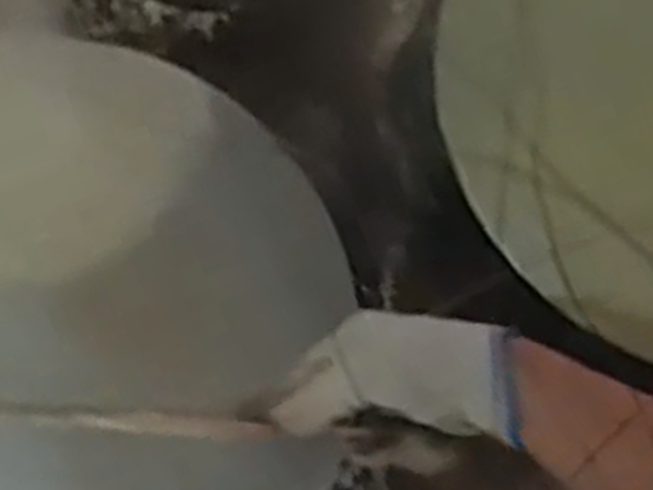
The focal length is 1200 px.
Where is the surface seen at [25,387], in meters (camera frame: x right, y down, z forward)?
(-0.168, 0.080, 0.660)

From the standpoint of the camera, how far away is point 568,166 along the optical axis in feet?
4.133

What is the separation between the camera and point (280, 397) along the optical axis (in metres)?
0.650

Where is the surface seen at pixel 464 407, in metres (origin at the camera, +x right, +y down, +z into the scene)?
(0.070, 0.083, 0.615)

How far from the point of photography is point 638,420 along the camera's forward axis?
571 mm

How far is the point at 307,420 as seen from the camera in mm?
637

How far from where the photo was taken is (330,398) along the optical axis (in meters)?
0.639

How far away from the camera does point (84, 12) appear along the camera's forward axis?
102.9 centimetres

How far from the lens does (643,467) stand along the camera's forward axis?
0.573 m

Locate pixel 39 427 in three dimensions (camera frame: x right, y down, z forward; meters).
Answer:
(-0.161, 0.102, 0.658)

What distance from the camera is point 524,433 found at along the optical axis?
60.7 cm

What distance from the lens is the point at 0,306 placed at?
0.663m
